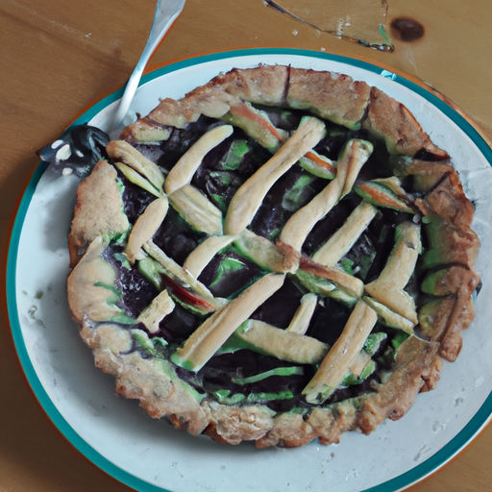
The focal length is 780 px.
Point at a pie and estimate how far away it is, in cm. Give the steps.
Location: (275, 258)
Edge pixels: (73, 270), (477, 247)
Span in pixels = sqrt((477 - 73)^2 + (270 - 247)^2) = 405 px
True span ≈ 22.5 cm
Distance from the camera = focal length * true span / span in pixels = 780 * 22.5 / 405 = 43.3 cm
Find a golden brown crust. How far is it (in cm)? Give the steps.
Location: (408, 355)
Edge pixels: (94, 352), (460, 187)
Span in pixels = sqrt((460 - 94)^2 + (352 - 187)^2) = 401 px
True span ≈ 22.0 cm
Distance from the camera = focal length * true span / span in pixels = 780 * 22.0 / 401 = 42.8 cm
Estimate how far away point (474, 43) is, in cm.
55.3
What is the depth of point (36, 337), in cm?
46.4
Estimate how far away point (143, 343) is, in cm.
42.5
